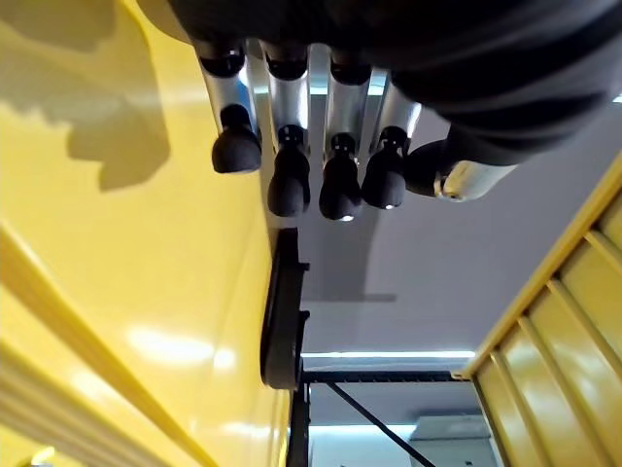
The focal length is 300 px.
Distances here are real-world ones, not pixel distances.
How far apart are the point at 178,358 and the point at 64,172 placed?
4.14 inches

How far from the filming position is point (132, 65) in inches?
4.88

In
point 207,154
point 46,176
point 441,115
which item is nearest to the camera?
point 441,115

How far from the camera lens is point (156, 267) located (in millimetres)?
142

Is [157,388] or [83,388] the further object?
[157,388]

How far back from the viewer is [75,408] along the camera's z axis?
0.102 metres

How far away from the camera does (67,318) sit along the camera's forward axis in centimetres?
9.6

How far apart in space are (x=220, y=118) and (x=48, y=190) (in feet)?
0.182

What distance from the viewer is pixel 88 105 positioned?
0.335ft

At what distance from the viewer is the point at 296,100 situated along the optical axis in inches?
4.26

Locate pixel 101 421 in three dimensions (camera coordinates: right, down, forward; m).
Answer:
(-0.080, 0.063, 0.112)

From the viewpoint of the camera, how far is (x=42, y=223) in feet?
0.287

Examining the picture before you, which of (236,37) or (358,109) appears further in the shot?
(358,109)

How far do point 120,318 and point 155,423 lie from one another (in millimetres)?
61

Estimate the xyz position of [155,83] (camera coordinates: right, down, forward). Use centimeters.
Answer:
(-7.5, -7.8, 14.1)

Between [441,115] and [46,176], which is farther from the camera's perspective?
[46,176]

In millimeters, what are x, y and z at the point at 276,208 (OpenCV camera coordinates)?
(-15, -16, 112)

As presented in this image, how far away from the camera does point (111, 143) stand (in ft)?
0.375

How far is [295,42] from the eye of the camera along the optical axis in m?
0.065

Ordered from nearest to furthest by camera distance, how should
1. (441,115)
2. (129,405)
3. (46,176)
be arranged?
(441,115), (46,176), (129,405)

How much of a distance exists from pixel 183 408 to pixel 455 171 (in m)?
0.175

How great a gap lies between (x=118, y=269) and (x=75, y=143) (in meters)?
0.046

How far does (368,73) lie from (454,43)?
6.0 cm
